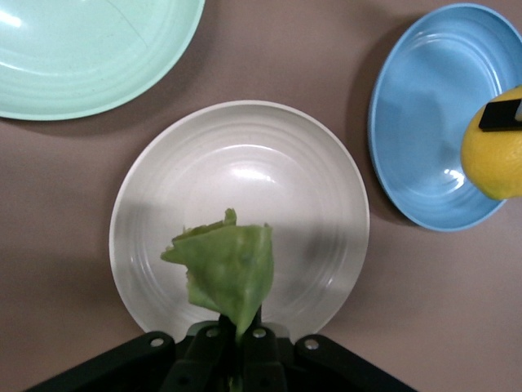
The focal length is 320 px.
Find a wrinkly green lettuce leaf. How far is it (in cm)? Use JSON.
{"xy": [227, 257], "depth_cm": 12.9}
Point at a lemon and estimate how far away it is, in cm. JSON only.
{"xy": [490, 154], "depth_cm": 20.6}
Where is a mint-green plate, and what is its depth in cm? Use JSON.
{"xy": [78, 57], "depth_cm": 19.4}
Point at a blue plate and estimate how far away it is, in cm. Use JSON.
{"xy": [457, 57], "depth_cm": 28.7}
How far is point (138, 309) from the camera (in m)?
0.213
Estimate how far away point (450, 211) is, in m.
0.301
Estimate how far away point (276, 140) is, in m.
0.240
